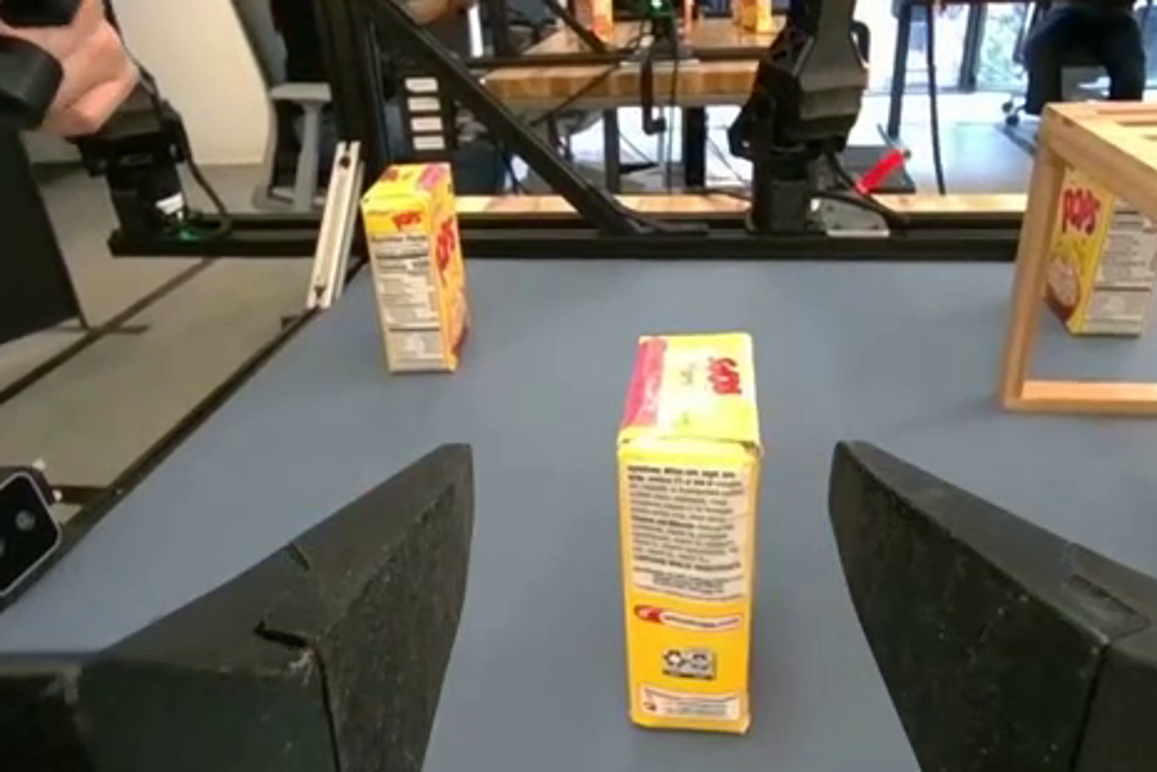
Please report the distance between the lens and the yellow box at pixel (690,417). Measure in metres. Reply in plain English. The distance from the camera to the yellow box at pixel (690,417) is 0.244 metres.
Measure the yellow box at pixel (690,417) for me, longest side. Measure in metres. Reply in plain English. Based on the photo, the length of the yellow box at pixel (690,417) is estimated at 0.139 metres.
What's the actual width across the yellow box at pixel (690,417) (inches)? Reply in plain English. The yellow box at pixel (690,417) measures 1.6 inches across.
